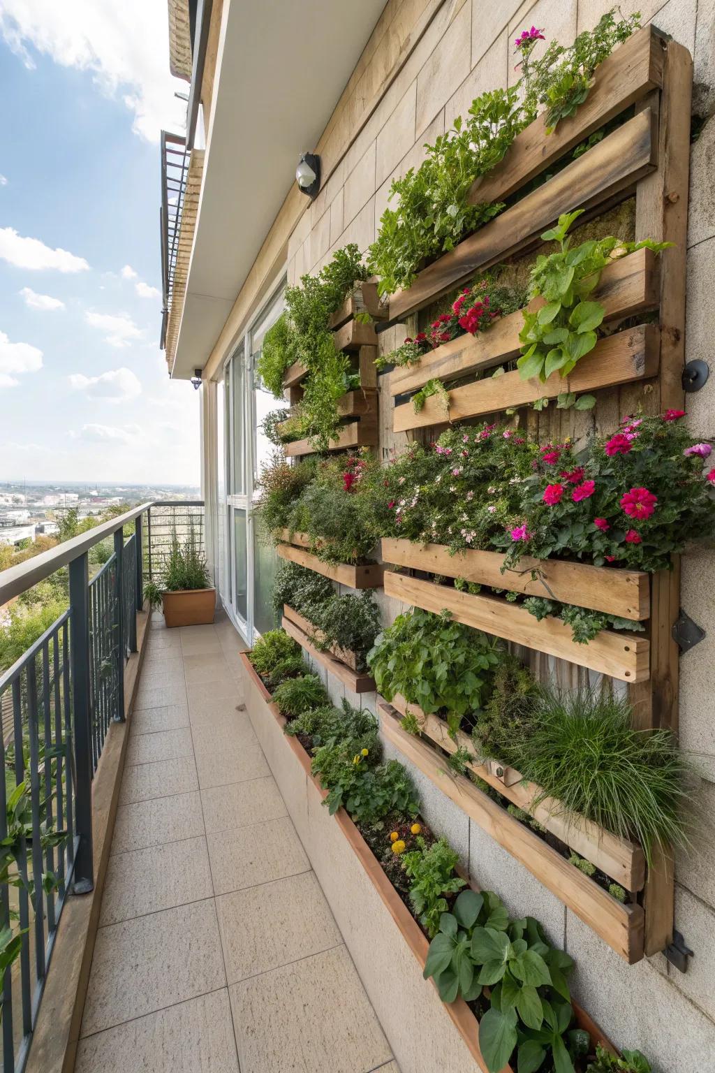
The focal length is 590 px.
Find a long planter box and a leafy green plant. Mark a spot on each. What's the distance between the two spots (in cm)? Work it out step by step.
Long planter box: pixel (519, 578), depth ≈ 160.8 cm
Leafy green plant: pixel (566, 300), depth ≈ 143.8 cm
Offset in the image plane ≈ 69.6 cm
Depth offset = 160.8 − 143.8 = 17.0 cm
Distance = √(offset in the image plane² + depth offset²) = √(69.6² + 17.0²) = 71.6 cm
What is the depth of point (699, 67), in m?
1.381
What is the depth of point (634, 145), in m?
1.394
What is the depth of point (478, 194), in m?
1.909
